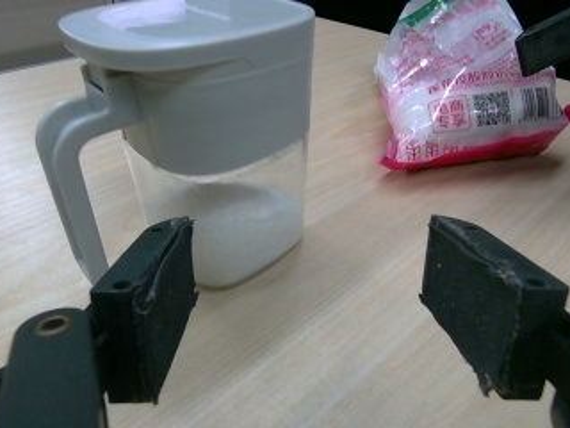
<question>Compare the spot at (389, 343) with the spot at (485, 66): which one is closer to the camera?</question>
<answer>the spot at (389, 343)</answer>
<question>Range to the spot at (139, 405)?</question>
<answer>14.3 cm</answer>
<question>Distance of the spot at (177, 243) from the lens?</question>
<answer>8.8 cm</answer>
<question>the spot at (116, 122) further than 6.7 cm from cam</question>
<answer>yes</answer>
<question>What is the depth value of the spot at (403, 131)?</question>
<answer>26.1 cm</answer>
